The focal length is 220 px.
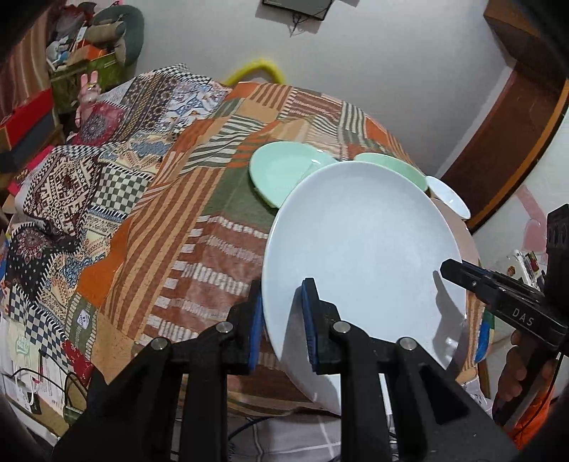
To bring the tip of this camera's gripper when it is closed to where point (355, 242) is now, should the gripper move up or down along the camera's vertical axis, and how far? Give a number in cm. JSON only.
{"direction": "up", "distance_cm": 2.6}

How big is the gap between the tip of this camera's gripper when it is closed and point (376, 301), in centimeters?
6.8

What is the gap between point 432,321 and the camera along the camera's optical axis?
0.462 ft

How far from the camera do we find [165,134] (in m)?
0.546

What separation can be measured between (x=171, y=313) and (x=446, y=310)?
259 mm

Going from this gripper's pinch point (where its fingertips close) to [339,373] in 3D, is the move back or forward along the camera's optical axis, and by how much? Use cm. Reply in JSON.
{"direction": "back", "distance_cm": 6.3}

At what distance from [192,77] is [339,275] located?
0.880 metres

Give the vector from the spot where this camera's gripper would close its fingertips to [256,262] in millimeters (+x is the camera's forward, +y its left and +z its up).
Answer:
(106, 32, -1)

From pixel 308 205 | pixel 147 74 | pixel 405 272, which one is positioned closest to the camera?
pixel 308 205

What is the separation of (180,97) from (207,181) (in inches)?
21.42

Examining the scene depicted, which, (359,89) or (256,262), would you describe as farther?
(359,89)

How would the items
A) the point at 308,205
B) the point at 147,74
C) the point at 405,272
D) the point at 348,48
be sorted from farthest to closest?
the point at 348,48 > the point at 147,74 > the point at 405,272 > the point at 308,205

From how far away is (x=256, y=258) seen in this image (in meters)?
0.239

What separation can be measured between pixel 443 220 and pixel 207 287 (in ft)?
0.795

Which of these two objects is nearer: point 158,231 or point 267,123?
point 158,231

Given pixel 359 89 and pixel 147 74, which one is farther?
pixel 359 89

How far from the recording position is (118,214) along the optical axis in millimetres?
360

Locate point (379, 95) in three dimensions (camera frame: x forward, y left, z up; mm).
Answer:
(1329, -725, 1026)

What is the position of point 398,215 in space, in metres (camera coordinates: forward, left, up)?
(0.170, -0.097, 0.013)

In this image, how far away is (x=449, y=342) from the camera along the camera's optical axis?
0.414 feet

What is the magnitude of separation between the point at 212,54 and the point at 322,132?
44.54 inches

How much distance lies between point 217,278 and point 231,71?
1.454m

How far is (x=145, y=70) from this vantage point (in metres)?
0.959

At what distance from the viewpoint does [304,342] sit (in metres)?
0.104

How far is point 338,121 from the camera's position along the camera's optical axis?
631mm

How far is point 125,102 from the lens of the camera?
0.496 meters

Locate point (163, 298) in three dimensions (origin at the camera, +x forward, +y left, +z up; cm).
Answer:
(19.9, 13.0, -7.3)
